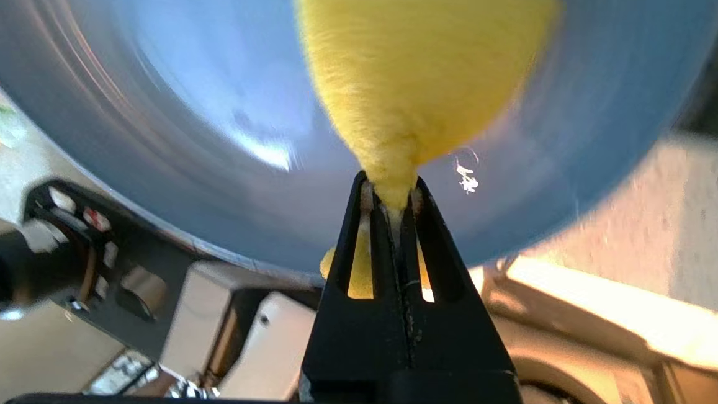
extra camera distance the spot at [623, 340] compared to the spot at [194, 344] - 796 mm.
range to the spot at [590, 378] - 1158 mm.
the spot at [214, 352] range from camera - 438 mm.
est. distance the spot at [214, 352] to the spot at [194, 344] - 23 mm.
